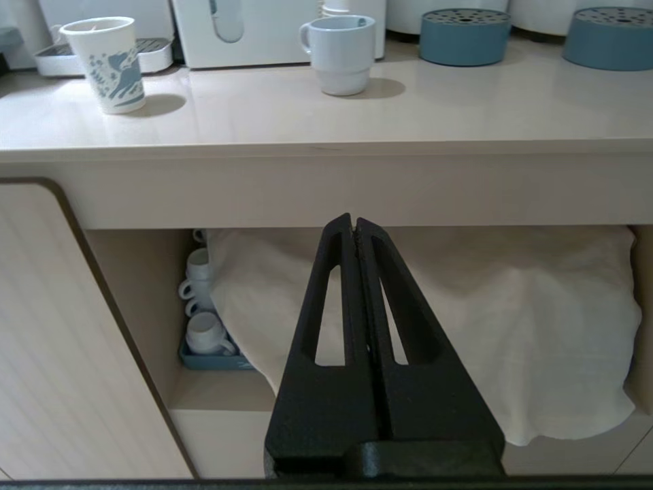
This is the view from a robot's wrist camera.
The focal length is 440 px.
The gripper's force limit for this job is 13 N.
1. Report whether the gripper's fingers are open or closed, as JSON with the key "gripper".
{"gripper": "closed"}
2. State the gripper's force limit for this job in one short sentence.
The gripper's force limit is 13 N.
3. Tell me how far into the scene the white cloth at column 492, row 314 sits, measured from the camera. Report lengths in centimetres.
Its depth is about 71.1 cm.
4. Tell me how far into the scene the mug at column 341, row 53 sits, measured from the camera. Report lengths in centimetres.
Estimated at 49.9 cm.
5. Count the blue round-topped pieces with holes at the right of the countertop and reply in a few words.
Two blue pieces
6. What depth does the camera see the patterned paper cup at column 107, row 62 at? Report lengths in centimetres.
Approximately 47.4 cm.
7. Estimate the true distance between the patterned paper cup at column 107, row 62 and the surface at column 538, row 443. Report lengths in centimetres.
I get 88.3 cm.
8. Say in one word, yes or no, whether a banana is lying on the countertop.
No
